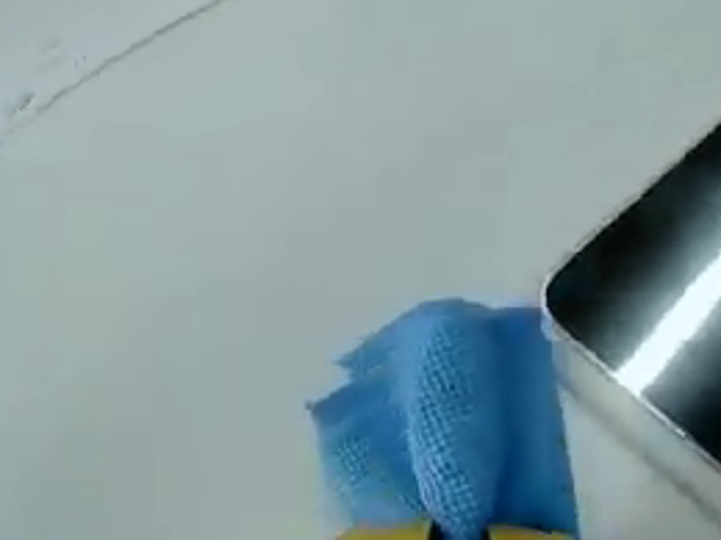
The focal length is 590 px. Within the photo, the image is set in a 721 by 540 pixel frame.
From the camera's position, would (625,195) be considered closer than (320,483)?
No

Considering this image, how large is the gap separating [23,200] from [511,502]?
1.034ft

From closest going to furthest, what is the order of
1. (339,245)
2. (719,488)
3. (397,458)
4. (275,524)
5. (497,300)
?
(397,458) < (719,488) < (275,524) < (497,300) < (339,245)

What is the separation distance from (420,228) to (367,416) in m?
0.12

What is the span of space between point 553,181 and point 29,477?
24.8 cm

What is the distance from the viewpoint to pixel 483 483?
0.11 m

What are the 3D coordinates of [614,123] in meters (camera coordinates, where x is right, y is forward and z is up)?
(0.110, 0.236, 0.066)

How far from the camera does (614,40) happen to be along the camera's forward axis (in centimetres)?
27.3

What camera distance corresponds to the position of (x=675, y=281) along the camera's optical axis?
0.596ft

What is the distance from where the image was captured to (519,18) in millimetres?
301

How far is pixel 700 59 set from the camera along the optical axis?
0.25 m

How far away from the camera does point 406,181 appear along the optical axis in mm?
243

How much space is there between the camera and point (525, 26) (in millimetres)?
295

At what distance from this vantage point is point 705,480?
0.483 feet

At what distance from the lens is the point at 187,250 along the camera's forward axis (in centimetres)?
25.1

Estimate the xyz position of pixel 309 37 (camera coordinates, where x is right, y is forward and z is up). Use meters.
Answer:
(-0.033, 0.330, 0.138)

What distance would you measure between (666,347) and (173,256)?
7.91 inches

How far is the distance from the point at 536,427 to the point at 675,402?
0.07 meters

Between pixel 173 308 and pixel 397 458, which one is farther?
pixel 173 308

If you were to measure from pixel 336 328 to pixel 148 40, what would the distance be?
0.961ft

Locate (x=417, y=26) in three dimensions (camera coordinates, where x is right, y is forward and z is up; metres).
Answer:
(0.029, 0.314, 0.139)

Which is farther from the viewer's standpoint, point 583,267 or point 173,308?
point 173,308

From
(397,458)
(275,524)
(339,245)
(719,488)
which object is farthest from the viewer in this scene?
(339,245)
